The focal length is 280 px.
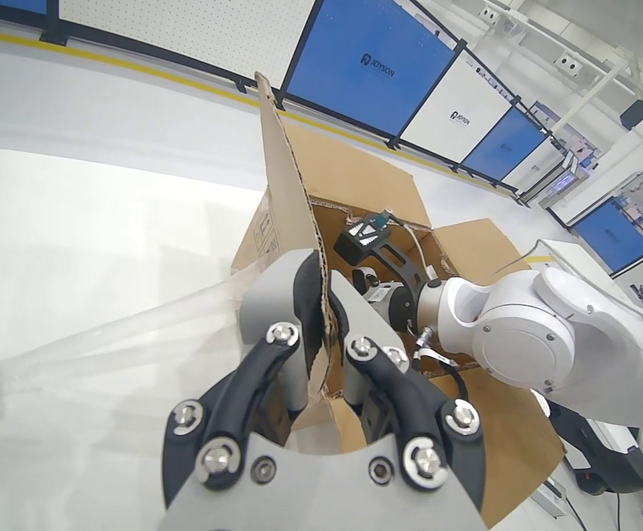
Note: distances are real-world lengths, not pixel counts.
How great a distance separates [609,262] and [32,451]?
7832 mm

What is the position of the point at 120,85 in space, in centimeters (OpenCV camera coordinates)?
(-118.6, -106.0, 160.1)

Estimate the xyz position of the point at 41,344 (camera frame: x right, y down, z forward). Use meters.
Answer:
(-0.285, 0.080, 0.267)

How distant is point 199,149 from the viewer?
5.311ft

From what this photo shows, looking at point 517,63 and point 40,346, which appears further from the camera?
point 517,63

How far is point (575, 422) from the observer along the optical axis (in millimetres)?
1350

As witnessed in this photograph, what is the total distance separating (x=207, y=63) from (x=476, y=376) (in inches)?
99.91

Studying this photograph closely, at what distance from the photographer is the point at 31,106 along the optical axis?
1.215m

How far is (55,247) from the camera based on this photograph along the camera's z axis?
1.073 ft

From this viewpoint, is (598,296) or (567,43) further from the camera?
(567,43)

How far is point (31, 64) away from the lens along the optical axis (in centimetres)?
135.3

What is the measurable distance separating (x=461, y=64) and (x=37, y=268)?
3.521 m

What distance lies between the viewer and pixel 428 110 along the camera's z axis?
9.958ft

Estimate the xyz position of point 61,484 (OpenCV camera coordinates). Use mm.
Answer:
(-225, 188, 215)

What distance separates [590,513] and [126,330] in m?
2.344

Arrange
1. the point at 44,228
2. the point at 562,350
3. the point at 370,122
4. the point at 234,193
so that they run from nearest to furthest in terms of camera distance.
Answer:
the point at 562,350 < the point at 44,228 < the point at 234,193 < the point at 370,122

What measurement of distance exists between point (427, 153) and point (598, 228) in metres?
4.739

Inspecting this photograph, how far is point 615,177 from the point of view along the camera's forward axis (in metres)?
5.097

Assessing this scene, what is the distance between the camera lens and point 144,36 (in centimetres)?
175.5

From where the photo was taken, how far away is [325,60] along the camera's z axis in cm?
225.6

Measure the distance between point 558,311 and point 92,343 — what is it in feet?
1.464

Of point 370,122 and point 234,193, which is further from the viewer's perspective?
point 370,122

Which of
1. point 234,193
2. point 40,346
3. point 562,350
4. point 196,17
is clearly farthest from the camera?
point 196,17
